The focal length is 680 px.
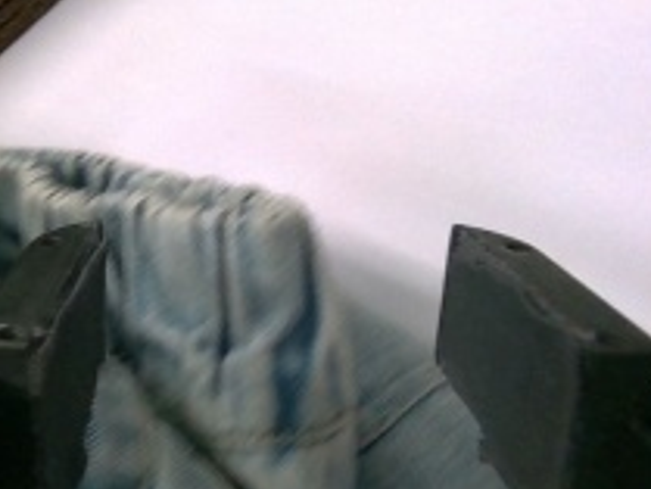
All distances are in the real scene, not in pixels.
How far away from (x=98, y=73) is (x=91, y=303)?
1.001ft

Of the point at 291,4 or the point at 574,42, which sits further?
the point at 291,4

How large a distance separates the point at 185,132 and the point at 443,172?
0.122 meters

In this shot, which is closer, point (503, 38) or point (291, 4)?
point (503, 38)

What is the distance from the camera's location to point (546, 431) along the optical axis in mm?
82

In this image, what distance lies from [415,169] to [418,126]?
0.021m

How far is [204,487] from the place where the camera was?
0.440ft

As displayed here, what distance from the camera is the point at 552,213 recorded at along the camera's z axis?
0.230 m

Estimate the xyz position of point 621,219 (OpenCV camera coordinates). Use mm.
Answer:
(87, -8, 222)

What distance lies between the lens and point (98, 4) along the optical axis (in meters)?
0.403

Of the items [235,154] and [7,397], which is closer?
[7,397]

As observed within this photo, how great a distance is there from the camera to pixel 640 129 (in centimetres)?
23.8

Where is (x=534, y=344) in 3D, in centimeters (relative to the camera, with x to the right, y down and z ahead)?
(2.4, 1.1, 8.4)

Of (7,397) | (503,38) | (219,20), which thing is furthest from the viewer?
(219,20)

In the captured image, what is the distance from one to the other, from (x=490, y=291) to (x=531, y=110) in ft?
0.583

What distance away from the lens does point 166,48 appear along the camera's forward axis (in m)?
0.351

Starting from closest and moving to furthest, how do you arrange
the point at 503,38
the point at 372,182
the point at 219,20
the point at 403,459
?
the point at 403,459 → the point at 372,182 → the point at 503,38 → the point at 219,20

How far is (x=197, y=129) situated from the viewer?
0.305 meters

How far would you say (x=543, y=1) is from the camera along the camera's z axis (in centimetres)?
28.7

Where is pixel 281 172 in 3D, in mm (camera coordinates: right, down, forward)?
(-18, -29, 274)

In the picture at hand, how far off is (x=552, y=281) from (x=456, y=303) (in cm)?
1.8

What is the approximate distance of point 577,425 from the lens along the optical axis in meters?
0.078

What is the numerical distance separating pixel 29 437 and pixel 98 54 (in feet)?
1.132
